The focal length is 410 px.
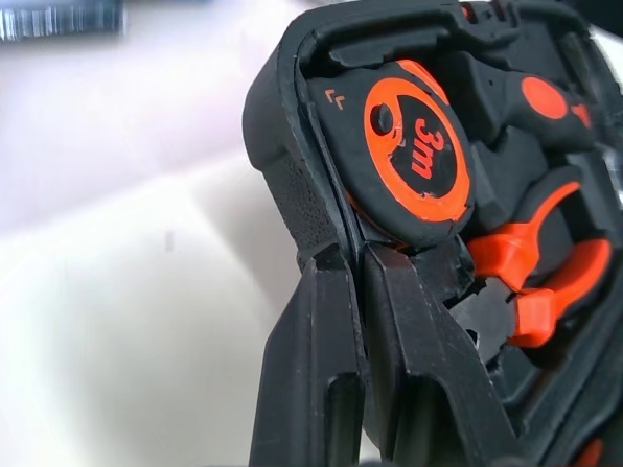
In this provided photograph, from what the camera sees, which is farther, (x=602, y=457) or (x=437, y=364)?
(x=602, y=457)

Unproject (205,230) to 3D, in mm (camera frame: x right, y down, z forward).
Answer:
(-51, -2, 201)

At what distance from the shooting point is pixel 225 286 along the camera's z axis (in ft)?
0.601

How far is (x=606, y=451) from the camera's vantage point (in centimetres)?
13.4

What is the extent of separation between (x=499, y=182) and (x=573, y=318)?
6.3cm

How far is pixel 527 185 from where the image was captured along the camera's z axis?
161 mm

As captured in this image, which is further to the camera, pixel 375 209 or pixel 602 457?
pixel 602 457

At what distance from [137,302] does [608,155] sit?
23.8cm

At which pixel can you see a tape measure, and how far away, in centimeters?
[416, 153], 11.5 centimeters

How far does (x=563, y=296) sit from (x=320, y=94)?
0.390 ft

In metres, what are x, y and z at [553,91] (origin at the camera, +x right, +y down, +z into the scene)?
(0.111, -0.065, 0.186)

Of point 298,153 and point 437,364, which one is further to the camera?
point 298,153

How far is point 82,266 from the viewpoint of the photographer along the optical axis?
0.590 ft

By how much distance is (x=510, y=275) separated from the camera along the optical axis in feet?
0.445

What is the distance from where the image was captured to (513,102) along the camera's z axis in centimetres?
16.0

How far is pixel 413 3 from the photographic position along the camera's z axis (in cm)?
13.2

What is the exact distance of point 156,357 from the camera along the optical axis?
161 mm

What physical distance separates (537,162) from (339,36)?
106 mm
